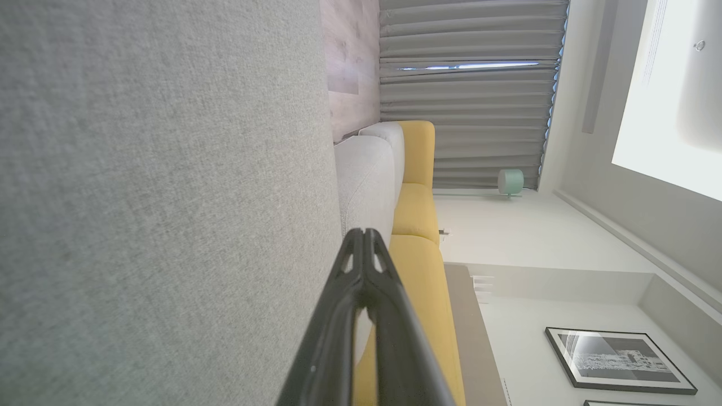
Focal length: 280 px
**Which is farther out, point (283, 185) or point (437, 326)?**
point (437, 326)

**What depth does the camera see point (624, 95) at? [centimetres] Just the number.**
241

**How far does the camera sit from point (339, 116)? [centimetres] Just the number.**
167

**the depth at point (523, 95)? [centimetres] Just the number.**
320

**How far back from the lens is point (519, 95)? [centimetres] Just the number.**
321

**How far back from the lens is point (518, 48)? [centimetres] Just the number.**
303

